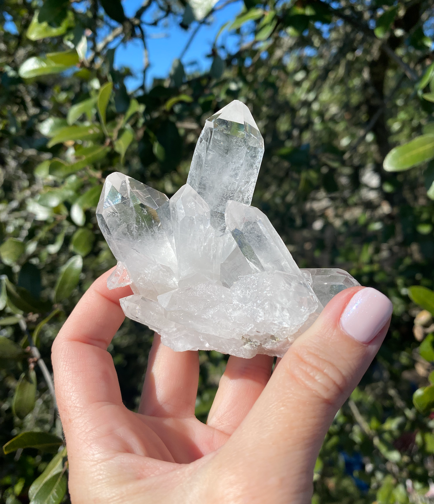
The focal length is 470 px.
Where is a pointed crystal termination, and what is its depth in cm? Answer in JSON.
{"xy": [227, 159], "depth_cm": 15.3}
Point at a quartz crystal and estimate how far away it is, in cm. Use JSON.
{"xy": [211, 251], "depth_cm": 15.7}
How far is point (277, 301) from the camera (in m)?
0.15
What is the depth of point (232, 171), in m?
0.15
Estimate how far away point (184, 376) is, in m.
0.20
